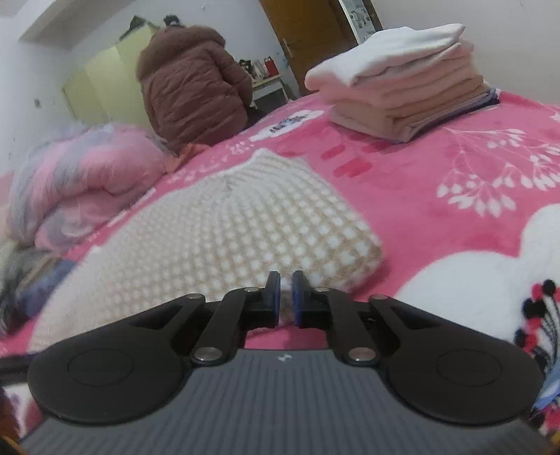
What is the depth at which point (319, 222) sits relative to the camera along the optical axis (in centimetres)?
18.3

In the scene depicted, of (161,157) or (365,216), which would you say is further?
(161,157)

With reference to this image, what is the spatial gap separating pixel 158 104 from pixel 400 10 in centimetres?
151.6

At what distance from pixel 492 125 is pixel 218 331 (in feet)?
1.286

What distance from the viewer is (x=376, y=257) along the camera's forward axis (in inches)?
5.87

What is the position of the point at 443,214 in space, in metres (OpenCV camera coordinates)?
(0.130, -0.003, 0.187)

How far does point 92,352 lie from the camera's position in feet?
0.151

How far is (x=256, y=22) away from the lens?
192.8 cm

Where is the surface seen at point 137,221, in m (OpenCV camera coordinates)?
(-0.208, 0.004, 0.326)

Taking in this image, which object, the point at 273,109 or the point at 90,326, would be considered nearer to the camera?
the point at 90,326

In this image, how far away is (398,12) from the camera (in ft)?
3.799

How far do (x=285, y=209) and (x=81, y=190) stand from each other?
0.871 m

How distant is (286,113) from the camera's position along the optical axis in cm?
95.6

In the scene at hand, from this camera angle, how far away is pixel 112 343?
52 mm

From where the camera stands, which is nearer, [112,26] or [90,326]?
[90,326]

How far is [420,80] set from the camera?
10.98 inches

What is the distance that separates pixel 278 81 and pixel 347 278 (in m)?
2.194

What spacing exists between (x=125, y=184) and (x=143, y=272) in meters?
0.701

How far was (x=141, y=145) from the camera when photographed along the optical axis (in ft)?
3.086

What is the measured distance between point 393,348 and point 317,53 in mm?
2441

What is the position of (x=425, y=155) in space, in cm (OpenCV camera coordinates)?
(17.0, -7.5, 27.8)

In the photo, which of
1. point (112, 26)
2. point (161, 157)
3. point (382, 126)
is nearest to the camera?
point (382, 126)

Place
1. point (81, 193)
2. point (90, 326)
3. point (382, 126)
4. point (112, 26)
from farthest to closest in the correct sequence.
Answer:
point (112, 26) > point (81, 193) > point (382, 126) > point (90, 326)
